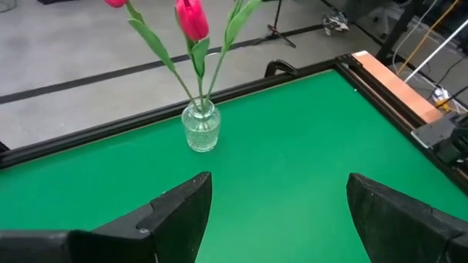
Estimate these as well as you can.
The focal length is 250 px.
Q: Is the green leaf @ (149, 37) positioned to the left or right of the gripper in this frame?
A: left
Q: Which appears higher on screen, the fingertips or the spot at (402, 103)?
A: the spot at (402, 103)
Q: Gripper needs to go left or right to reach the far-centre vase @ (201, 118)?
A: left
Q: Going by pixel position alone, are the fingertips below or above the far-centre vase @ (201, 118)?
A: below
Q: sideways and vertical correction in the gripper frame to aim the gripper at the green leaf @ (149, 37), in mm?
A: 135 millimeters to the left, 72 millimeters up
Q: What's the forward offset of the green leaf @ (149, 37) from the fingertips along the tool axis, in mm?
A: 240 millimeters
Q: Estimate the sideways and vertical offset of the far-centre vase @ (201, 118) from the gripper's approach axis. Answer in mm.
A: 95 millimeters to the left, 57 millimeters down
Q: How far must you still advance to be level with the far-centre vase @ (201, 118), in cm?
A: 33.1 centimeters
